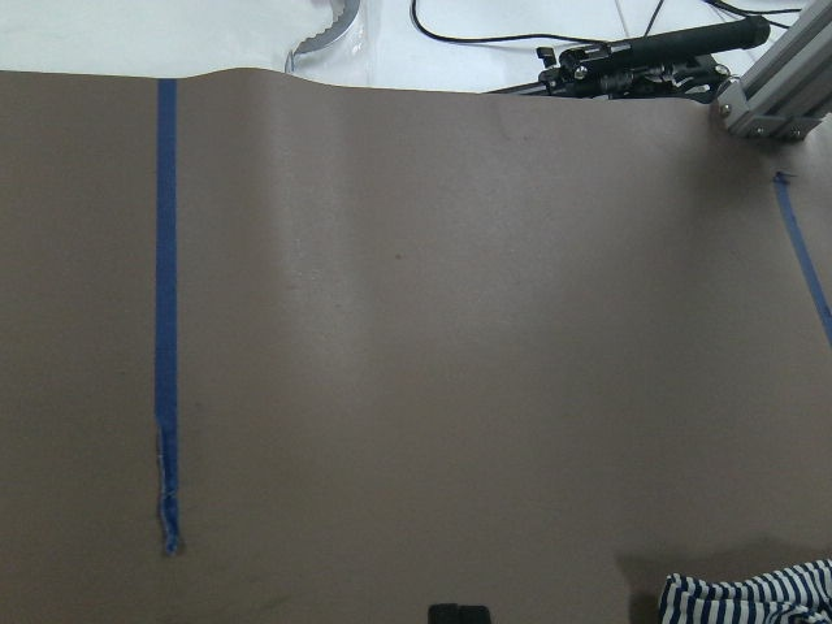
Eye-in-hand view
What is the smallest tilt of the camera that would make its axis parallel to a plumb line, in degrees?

About 24 degrees.

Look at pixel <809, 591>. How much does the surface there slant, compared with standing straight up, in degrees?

About 79 degrees.

